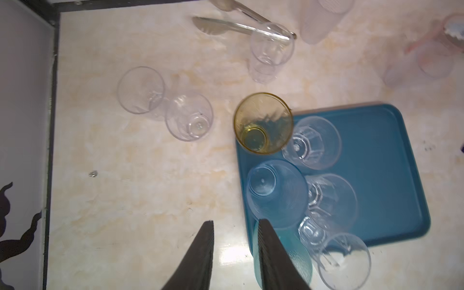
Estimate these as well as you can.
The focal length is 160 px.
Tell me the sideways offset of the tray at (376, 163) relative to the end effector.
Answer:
309 mm right or so.
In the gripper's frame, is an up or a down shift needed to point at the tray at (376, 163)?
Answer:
It's down.
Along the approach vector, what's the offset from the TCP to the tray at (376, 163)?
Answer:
229 mm from the fingertips.
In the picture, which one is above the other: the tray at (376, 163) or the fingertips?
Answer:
The tray at (376, 163) appears above the fingertips in the picture.
